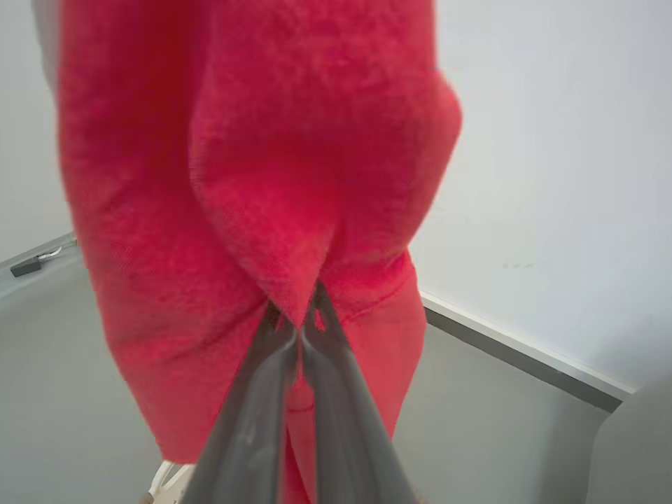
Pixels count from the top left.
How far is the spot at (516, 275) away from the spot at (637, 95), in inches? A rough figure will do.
11
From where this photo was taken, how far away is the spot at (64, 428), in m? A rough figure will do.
0.50
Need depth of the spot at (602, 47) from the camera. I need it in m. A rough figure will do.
0.40
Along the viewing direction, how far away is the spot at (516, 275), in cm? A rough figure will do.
57
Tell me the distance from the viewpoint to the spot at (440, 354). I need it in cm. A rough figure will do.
67
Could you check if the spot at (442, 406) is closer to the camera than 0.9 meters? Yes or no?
Yes.
